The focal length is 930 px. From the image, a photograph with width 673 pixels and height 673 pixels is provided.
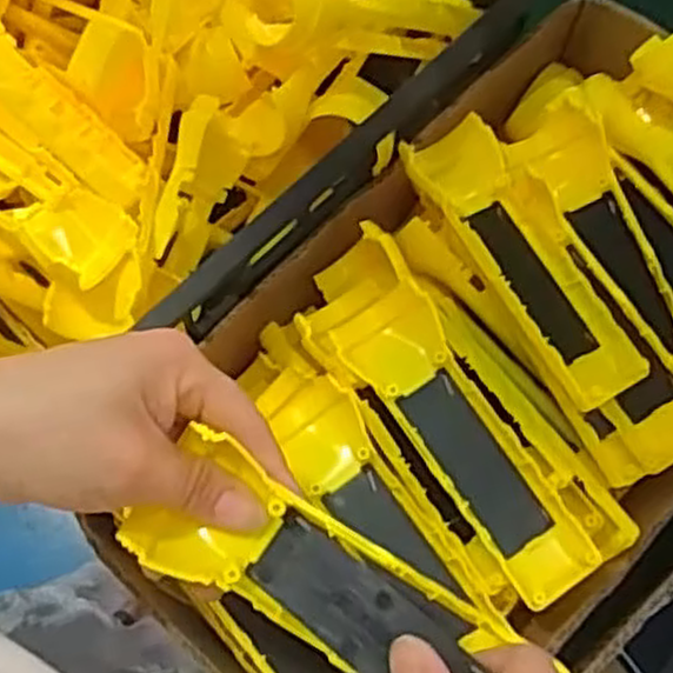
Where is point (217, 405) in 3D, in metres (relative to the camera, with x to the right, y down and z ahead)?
(-0.042, 0.024, 0.327)

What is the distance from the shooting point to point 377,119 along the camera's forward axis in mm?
464

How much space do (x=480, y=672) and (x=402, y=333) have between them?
0.203m

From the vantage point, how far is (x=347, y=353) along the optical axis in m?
0.458

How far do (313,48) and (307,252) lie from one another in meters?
0.106

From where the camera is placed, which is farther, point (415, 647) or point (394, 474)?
point (394, 474)

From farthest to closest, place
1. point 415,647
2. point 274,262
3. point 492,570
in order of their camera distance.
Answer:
point 274,262 > point 492,570 > point 415,647

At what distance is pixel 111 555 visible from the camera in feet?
1.473

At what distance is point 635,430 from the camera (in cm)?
47.0

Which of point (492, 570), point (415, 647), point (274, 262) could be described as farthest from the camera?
point (274, 262)

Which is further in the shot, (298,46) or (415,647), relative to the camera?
(298,46)

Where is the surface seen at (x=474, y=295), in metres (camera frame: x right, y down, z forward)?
(0.074, -0.022, 0.499)

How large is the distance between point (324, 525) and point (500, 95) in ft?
1.154

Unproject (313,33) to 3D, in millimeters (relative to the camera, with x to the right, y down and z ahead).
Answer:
(-12, -155, 476)

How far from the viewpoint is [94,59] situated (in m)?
0.469

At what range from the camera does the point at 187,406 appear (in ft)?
1.063

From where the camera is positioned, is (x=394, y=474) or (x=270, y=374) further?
(x=270, y=374)

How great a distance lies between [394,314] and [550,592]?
15.3 cm

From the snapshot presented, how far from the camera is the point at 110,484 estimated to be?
12.00 inches

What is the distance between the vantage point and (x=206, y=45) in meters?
0.533

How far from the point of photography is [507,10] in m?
0.486

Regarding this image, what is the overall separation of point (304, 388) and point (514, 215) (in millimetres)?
144

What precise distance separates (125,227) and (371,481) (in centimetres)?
17.2
